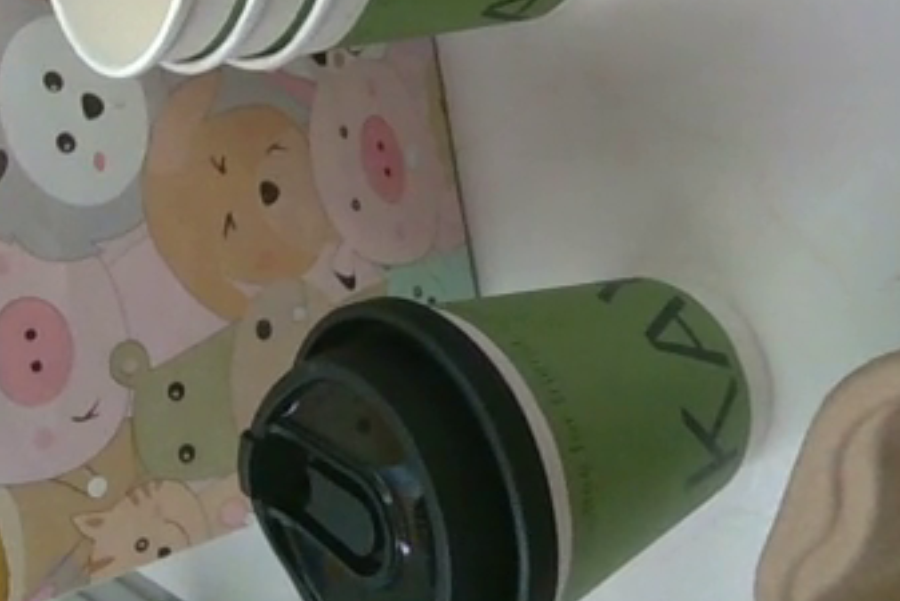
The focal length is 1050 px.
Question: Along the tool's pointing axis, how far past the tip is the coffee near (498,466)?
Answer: The fingertips would come level with the coffee near (498,466) after a forward move of 9.3 centimetres.

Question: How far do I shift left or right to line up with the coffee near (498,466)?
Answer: The left/right gap between the gripper fingers and the coffee near (498,466) measures 0.4 centimetres to the left.

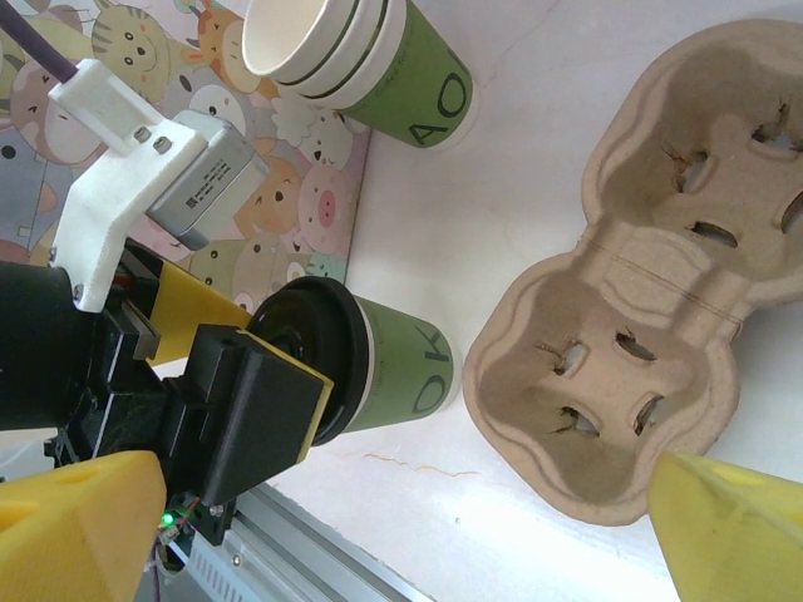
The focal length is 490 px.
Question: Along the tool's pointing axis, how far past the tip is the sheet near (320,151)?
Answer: The fingertips would come level with the sheet near (320,151) after a forward move of 31.2 centimetres.

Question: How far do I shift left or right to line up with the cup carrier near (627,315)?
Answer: The left/right gap between the gripper fingers and the cup carrier near (627,315) measures 9.4 centimetres to the right.

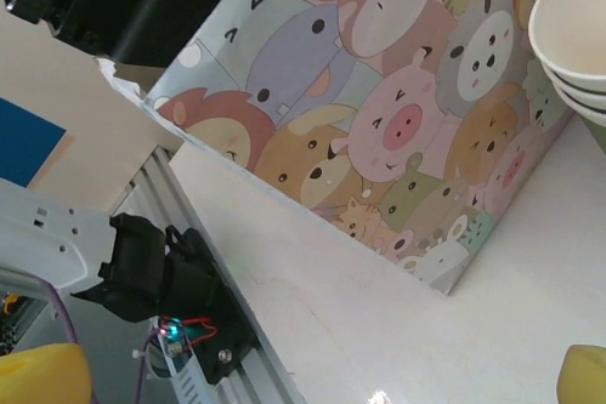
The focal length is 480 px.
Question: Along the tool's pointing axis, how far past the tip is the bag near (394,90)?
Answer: The fingertips would come level with the bag near (394,90) after a forward move of 16.1 centimetres.

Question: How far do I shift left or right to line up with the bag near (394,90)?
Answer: The left/right gap between the gripper fingers and the bag near (394,90) measures 3.4 centimetres to the right.

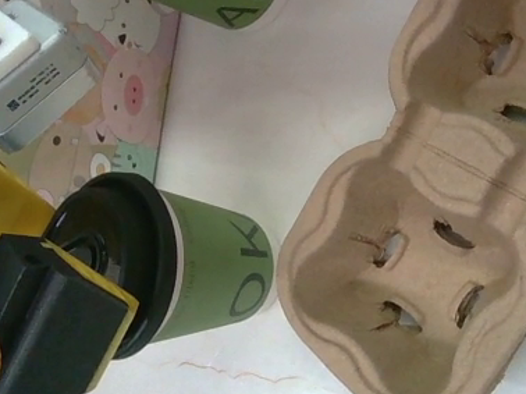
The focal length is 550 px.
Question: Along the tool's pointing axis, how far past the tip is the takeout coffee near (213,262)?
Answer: The fingertips would come level with the takeout coffee near (213,262) after a forward move of 14.4 centimetres.

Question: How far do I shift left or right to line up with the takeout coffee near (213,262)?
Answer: The left/right gap between the gripper fingers and the takeout coffee near (213,262) measures 2.5 centimetres to the left.

